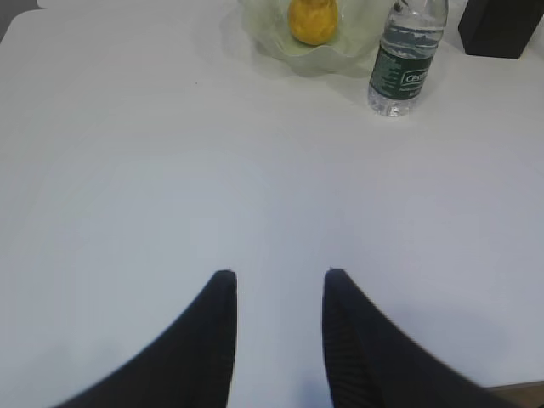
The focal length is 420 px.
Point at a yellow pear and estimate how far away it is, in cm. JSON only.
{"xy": [312, 17], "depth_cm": 54.2}
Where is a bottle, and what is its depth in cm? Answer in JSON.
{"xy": [416, 21], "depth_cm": 41.0}
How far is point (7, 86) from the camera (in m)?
0.52
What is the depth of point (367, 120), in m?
0.49
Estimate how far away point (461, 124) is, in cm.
49.6
